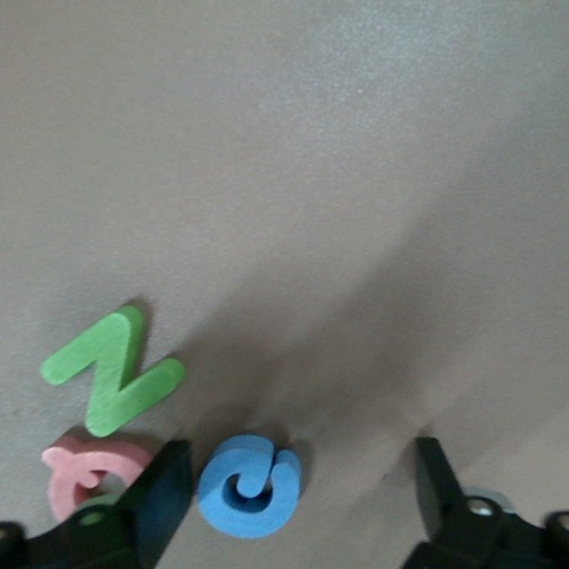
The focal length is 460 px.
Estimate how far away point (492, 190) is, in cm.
13.3
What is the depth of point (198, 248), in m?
0.13
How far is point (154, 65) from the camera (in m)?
0.12
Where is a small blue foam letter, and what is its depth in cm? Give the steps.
Position in the image: (248, 510)
Endpoints: (227, 533), (272, 444)
Apparent span = √((272 − 227)² + (533 − 444)²) = 100 px
Real span ≈ 3.1 cm
Depth = focal length × real span ÷ apparent span = 460 × 3.1 ÷ 100 = 14.3 cm
